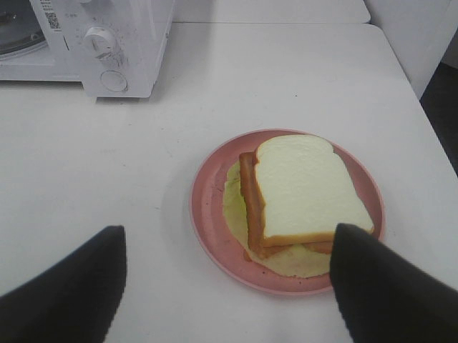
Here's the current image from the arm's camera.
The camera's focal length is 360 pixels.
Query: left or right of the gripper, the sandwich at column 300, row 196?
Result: right
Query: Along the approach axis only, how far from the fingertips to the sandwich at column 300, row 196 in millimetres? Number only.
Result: 222
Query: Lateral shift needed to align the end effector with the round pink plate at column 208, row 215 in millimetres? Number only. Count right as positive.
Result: -17
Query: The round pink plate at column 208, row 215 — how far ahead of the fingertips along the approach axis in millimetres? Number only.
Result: 244
